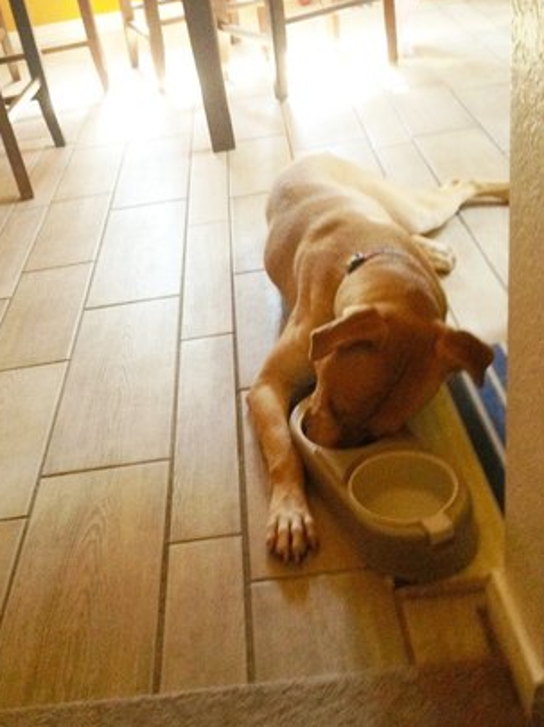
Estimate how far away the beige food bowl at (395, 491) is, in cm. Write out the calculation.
Endpoints: (304, 400), (429, 582)
Physical span ≈ 36.0 cm
Span in the image = √((429 - 304)² + (582 - 400)²) = 221 px
Focal length ≈ 780 px
Depth = focal length × physical span / span in the image = 780 × 36.0 / 221 = 127.1 cm
